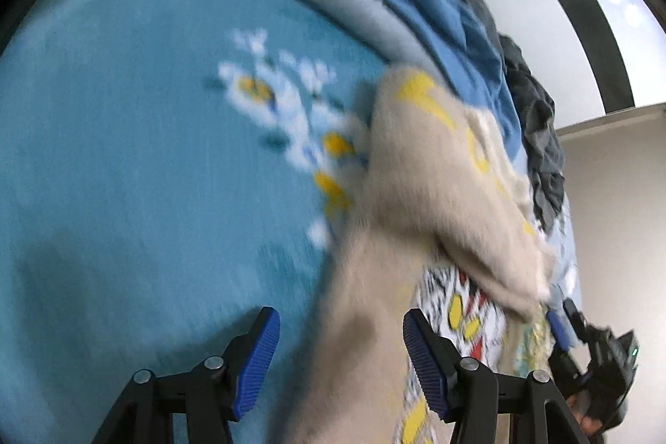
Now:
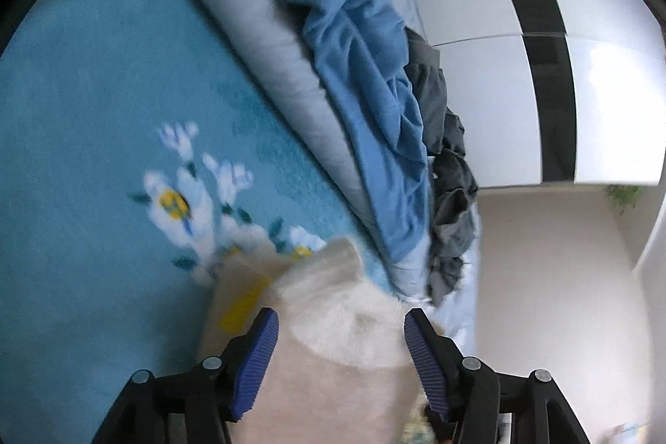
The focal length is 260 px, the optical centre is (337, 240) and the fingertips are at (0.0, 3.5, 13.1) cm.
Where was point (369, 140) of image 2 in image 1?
[439, 41]
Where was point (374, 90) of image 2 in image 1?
out of view
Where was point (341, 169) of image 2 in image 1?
[423, 68]
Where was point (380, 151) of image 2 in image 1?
[453, 55]
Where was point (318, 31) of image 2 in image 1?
out of view
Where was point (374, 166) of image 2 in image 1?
[453, 68]
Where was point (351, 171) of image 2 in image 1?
[434, 70]
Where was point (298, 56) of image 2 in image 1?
out of view
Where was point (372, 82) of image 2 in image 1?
out of view
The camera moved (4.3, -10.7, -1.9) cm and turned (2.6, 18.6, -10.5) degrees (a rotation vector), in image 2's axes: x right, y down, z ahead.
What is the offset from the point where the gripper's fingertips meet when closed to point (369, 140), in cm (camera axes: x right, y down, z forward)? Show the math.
In image 1: (439, 41)
Lens distortion: too large to triangulate
Estimated depth ~ 28.6 cm
Right of the camera ~ 3.7 cm
Down from the camera ~ -11.7 cm
From the fingertips = (right, down, depth) - fingertips = (3.7, -11.7, 28.6) - (0.0, 3.5, 13.1) = (3.7, -15.2, 15.5) cm
If I closed now, would that point be between the fingertips? no
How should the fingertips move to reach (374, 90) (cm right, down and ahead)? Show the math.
In image 1: out of view, so can't triangulate
Estimated depth ~ 24.8 cm
Right of the camera ~ 4.0 cm
Down from the camera ~ -16.3 cm
From the fingertips = (right, down, depth) - fingertips = (4.0, -16.3, 24.8) - (0.0, 3.5, 13.1) = (4.0, -19.8, 11.7) cm
If I closed now, would that point be between the fingertips? no
